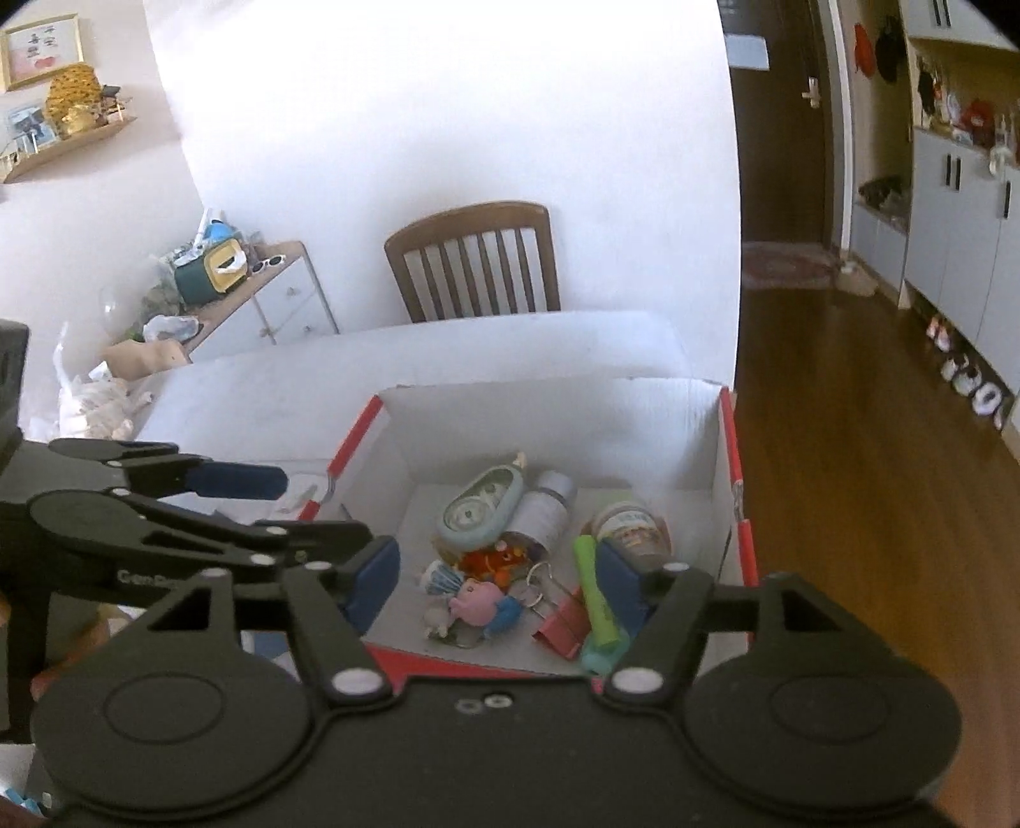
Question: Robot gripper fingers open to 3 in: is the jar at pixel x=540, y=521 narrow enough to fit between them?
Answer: yes

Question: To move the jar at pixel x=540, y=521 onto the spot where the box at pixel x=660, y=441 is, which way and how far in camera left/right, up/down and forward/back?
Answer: 3.7 in right / 2.3 in up / 0.6 in forward

